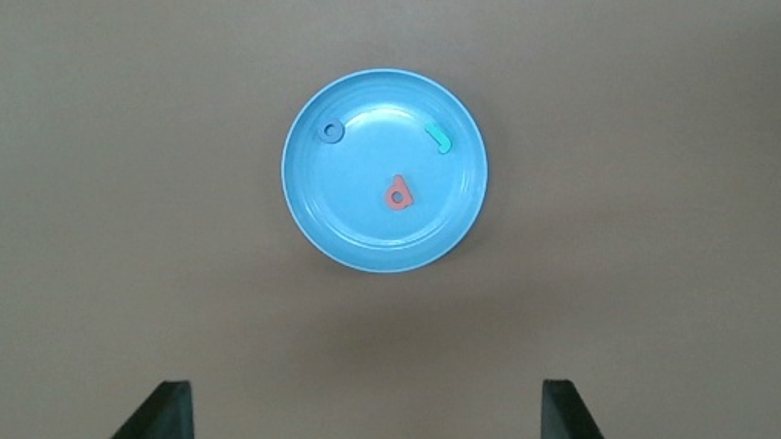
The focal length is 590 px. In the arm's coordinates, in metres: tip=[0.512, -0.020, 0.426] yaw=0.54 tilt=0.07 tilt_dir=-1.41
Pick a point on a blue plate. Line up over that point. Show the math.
Blue plate: at (382, 153)
Spot straight below the gripper: (407, 166)
Offset right in the picture ≈ -0.024 m
Offset up in the picture ≈ 0.013 m
Picture right, in the arm's axes = (cos(yaw), sin(yaw)) = (cos(0.54), sin(0.54)) = (0.858, 0.514)
Picture up, in the arm's axes = (-sin(yaw), cos(yaw)) = (-0.514, 0.858)
Move = offset right × picture right + offset up × picture up = -0.024 × (0.858, 0.514) + 0.013 × (-0.514, 0.858) = (-0.027, -0.001) m
Target = tip + move = (0.512, -0.020) + (-0.027, -0.001) = (0.485, -0.021) m
Distance to move = √((-0.027)² + (-0.001)²) = 0.027 m
Lined up before the move (within 0.02 m)? 0.027 ≥ 0.02, so no
